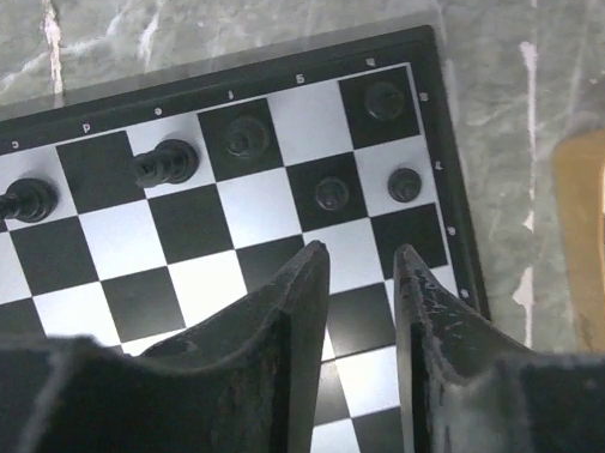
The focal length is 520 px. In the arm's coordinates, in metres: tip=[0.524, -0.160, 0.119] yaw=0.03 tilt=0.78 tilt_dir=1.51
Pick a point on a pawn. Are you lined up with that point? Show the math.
Pawn: at (29, 200)
Spot straight below the gripper: (353, 204)
Offset right in the image ~ -0.137 m
Offset up in the image ~ 0.003 m
Image right, in the arm's axes = (cos(yaw), sin(yaw)) = (cos(0.03), sin(0.03)) = (1.000, 0.030)
Image up, in the arm's axes = (-sin(yaw), cos(yaw)) = (-0.030, 1.000)
Move = offset right * image right + offset up * image up = -0.137 * (1.000, 0.030) + 0.003 * (-0.030, 1.000) = (-0.137, -0.001) m
New position = tip + move = (0.524, -0.160) + (-0.137, -0.001) = (0.387, -0.161) m
Length of the move = sqrt((-0.137)**2 + (-0.001)**2) = 0.137 m
Lined up (within 0.02 m)? 0.137 >= 0.02, so no
